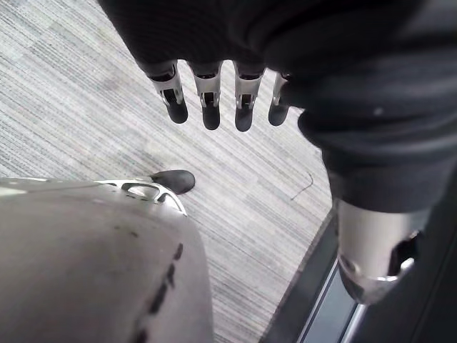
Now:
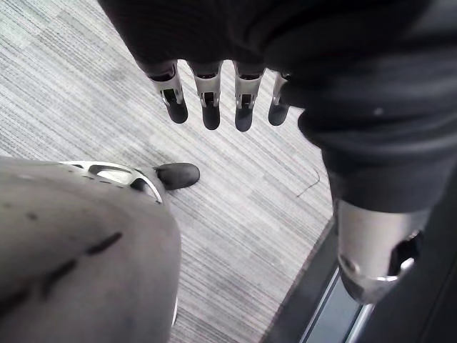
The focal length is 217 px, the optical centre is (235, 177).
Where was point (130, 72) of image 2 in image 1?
[123, 82]
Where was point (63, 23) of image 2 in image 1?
[56, 34]
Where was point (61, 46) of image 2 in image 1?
[53, 57]
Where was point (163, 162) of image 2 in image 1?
[158, 170]
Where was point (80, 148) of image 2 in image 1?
[75, 159]
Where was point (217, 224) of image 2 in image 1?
[213, 229]
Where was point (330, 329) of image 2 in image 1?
[326, 328]
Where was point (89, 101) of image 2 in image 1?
[83, 112]
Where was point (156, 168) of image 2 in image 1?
[152, 177]
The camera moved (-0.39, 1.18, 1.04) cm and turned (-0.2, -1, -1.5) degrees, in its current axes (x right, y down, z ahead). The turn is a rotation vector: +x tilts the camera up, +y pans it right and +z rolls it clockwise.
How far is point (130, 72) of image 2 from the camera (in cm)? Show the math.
Match in image 1: (123, 82)
Lens distortion: small
With the camera's turn undone = (123, 82) rotated by (0.2, 1, 1.5) degrees = (130, 79)
Disparity in y = 79 - 72 = 7 px, too small to triangulate
Depth: about 54.6 cm
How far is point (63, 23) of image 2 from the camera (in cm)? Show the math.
Match in image 1: (56, 34)
Lens distortion: small
With the camera's turn undone = (56, 34) rotated by (0.2, 1, 1.5) degrees = (66, 30)
Disparity in y = 30 - 23 = 7 px, too small to triangulate
Depth: about 51.7 cm
